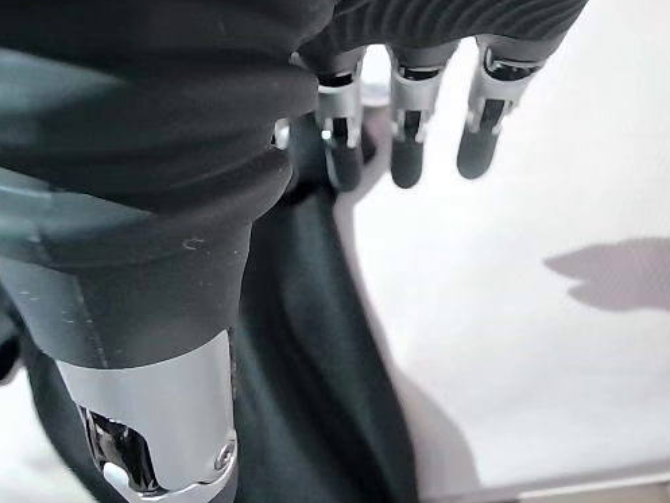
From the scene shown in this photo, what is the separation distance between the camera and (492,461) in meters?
0.29

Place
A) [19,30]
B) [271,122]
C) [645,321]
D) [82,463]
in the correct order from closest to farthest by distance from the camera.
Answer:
[19,30] → [271,122] → [645,321] → [82,463]

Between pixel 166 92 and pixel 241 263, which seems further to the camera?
pixel 241 263

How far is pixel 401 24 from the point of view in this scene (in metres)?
0.10

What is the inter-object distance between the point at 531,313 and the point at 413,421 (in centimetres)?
11.0

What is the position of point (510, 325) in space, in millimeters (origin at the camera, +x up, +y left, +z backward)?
(-44, -104, -245)

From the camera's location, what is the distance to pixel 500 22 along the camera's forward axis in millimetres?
101

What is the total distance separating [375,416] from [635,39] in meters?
0.27

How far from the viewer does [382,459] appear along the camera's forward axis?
273mm

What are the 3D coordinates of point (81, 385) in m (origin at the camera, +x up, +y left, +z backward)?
(-0.022, 0.041, -0.068)

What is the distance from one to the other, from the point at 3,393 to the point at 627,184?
51.6 cm

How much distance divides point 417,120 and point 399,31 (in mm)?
46

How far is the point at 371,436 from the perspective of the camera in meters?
0.27

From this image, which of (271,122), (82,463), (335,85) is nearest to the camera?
(271,122)

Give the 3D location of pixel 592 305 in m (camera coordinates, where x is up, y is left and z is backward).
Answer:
(-0.030, -0.144, -0.231)

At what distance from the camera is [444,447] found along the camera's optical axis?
289 millimetres

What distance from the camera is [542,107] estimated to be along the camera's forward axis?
0.25 meters

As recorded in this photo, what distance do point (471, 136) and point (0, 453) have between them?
48.8 cm

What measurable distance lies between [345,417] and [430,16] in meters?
0.24

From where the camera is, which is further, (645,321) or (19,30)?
(645,321)

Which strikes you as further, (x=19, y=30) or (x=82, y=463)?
(x=82, y=463)

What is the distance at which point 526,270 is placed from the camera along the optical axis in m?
0.24

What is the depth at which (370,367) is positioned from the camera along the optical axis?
0.880 feet
